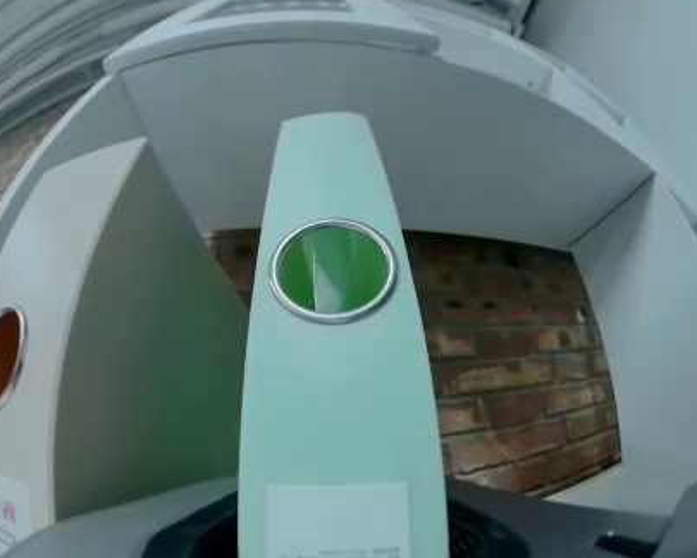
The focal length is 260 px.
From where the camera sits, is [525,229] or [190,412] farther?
[525,229]

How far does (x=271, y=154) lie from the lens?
28.5 centimetres

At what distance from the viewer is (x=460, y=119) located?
264 millimetres

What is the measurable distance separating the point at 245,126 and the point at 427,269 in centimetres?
35.5

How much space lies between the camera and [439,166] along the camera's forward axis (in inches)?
12.54

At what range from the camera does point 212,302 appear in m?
0.132

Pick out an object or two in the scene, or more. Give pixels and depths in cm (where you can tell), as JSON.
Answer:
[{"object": "mint-green board", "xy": [336, 398]}, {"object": "beige board", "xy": [97, 362], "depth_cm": 4.8}]

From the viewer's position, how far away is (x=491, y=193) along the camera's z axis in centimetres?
35.8

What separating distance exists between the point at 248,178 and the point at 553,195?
0.430m

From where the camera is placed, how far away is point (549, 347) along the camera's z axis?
429 mm

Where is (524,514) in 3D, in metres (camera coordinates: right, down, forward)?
(0.052, 0.062, 0.047)

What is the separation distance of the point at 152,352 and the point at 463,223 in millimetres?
436

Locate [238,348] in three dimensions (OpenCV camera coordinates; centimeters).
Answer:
(-7.6, 4.6, 16.5)

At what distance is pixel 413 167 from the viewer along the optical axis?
321 millimetres

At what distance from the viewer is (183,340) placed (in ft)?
0.315

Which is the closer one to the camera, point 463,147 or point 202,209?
point 463,147

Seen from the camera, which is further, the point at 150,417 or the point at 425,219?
the point at 425,219
